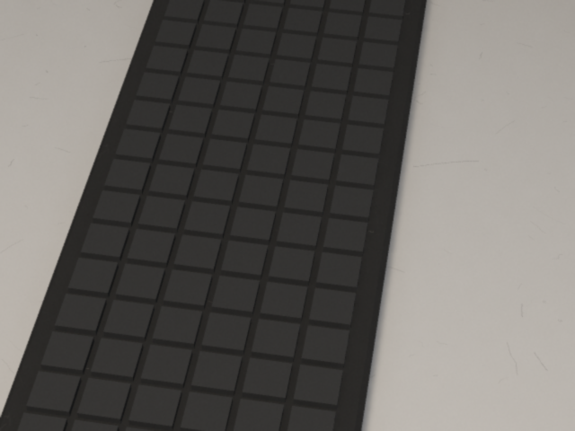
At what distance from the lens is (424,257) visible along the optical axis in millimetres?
586

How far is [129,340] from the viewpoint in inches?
21.11

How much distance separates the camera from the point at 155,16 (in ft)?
2.201

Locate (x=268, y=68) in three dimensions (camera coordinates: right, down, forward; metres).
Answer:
(-0.009, -0.067, 0.646)

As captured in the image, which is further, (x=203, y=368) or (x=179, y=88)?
(x=179, y=88)

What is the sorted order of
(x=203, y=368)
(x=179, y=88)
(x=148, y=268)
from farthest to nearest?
(x=179, y=88), (x=148, y=268), (x=203, y=368)

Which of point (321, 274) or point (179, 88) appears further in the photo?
point (179, 88)

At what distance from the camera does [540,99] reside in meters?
0.654

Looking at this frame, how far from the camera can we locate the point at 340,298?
1.797 feet

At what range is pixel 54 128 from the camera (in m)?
0.637

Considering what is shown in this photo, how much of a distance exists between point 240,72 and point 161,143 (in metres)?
0.055

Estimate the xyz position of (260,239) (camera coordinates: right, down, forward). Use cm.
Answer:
(-1.1, 1.0, 56.9)

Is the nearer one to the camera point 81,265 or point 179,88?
point 81,265

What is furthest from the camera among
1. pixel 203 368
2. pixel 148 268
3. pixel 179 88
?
pixel 179 88

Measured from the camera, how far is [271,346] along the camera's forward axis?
0.531m

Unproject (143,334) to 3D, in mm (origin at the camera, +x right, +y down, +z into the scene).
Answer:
(-55, 45, 535)

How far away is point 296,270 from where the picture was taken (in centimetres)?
55.7

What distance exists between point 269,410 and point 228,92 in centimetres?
17.4

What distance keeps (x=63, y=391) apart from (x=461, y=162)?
0.212m

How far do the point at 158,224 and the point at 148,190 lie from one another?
0.075 feet

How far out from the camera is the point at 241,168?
0.600 metres

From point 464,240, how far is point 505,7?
16.0 cm
